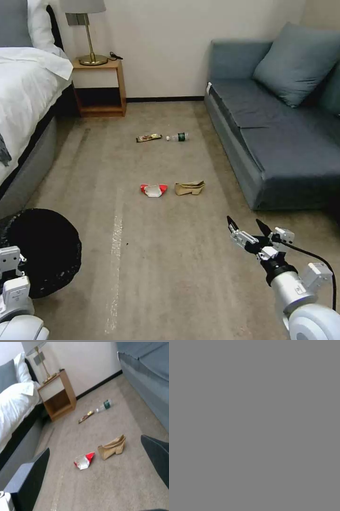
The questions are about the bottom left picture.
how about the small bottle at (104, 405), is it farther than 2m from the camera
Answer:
nope
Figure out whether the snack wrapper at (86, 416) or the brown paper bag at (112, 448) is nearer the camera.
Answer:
the brown paper bag
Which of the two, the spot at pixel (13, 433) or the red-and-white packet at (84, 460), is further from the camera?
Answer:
the spot at pixel (13, 433)
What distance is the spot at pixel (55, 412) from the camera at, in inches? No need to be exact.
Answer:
73in
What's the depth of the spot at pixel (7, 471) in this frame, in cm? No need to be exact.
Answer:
100cm
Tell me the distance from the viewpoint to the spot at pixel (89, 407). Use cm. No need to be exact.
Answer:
151cm
